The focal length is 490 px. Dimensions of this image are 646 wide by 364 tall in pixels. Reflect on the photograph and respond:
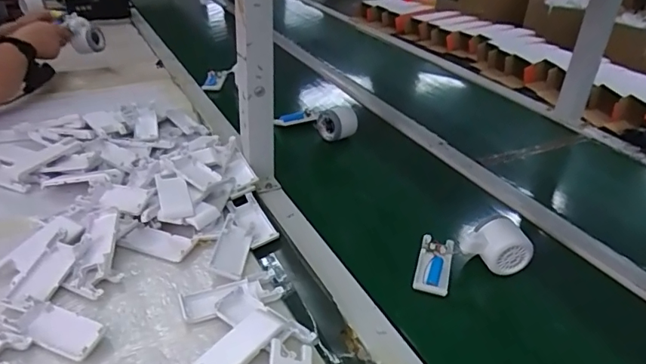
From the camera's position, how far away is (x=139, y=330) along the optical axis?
0.481 meters

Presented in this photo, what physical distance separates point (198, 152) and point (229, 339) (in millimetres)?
342

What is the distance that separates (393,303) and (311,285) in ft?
0.308

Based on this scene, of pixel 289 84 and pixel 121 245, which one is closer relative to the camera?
pixel 121 245

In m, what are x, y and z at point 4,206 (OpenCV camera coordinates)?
(-0.430, 0.033, 0.656)

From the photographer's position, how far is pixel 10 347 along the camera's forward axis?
450 millimetres

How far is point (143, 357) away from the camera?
17.99 inches

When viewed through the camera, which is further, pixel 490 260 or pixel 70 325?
pixel 490 260

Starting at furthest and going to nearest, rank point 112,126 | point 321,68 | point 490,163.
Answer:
point 321,68, point 490,163, point 112,126

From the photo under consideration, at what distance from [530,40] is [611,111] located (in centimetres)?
44.7

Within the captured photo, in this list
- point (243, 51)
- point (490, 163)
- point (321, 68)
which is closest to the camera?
point (243, 51)

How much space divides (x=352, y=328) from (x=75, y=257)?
31.5 cm

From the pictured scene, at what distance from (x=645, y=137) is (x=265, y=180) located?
742 mm

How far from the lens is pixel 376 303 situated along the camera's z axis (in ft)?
1.772

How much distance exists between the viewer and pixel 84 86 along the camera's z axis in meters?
1.033

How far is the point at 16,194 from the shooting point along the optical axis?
2.193 feet

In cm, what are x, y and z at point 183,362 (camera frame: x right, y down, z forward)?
(-12.9, 16.5, 44.7)

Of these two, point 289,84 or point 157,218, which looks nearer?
point 157,218

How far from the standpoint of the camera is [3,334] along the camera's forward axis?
457mm

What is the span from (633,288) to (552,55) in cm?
86.7

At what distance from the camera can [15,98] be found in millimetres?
911

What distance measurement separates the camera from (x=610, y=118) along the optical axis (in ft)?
3.373

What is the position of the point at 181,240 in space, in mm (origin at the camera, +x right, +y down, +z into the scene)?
(-172, 71, 592)
